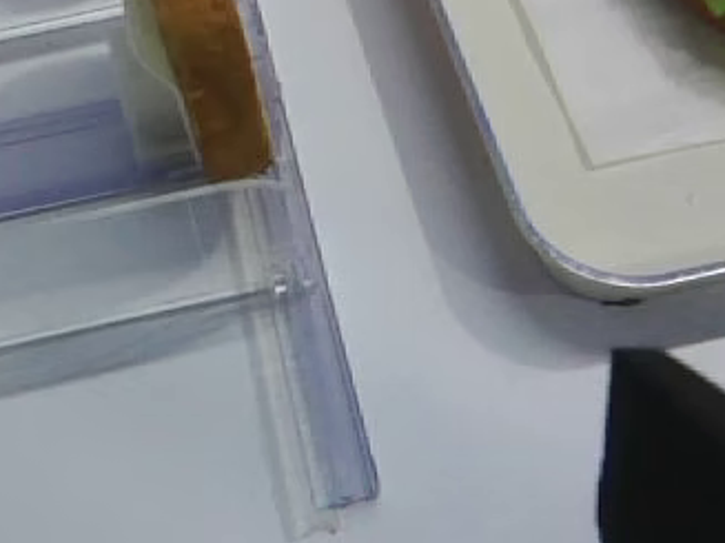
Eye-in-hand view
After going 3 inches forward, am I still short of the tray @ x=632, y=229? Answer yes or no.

Yes.

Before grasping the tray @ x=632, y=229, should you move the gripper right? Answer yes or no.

Yes.

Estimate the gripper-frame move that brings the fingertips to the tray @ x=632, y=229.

Right by 4.1 inches, down by 2.3 inches, forward by 7.2 inches.

